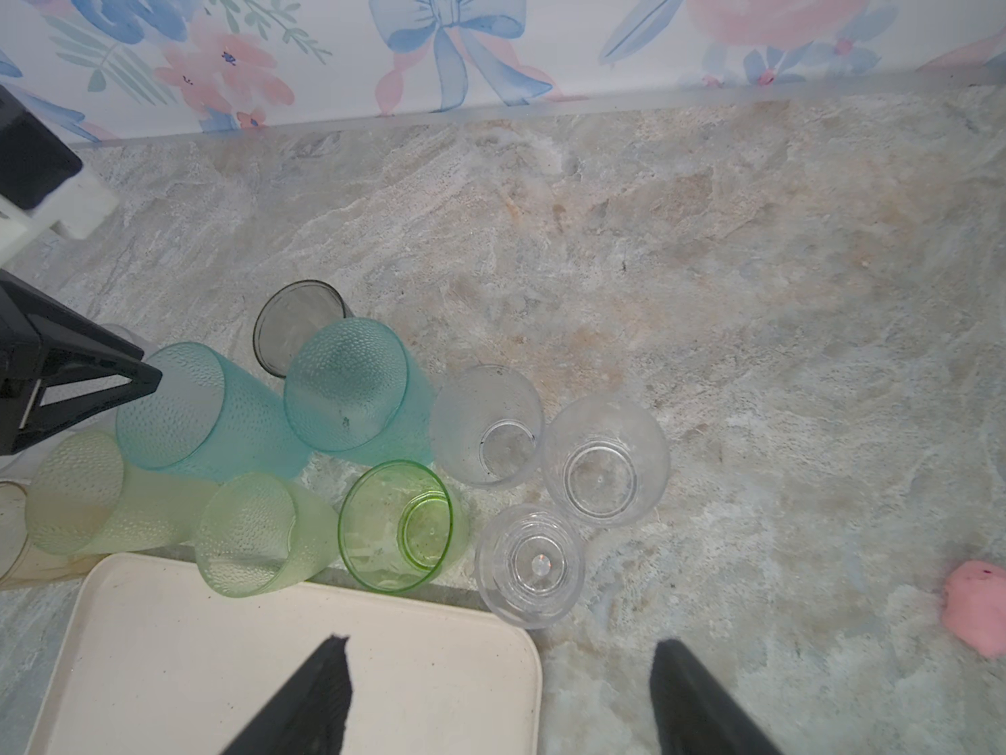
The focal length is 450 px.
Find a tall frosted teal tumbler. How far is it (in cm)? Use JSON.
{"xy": [366, 373], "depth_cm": 28.4}
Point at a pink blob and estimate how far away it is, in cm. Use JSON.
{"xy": [988, 603], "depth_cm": 25.4}
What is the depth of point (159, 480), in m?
0.324
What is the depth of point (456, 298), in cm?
40.7
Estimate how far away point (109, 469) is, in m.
0.303
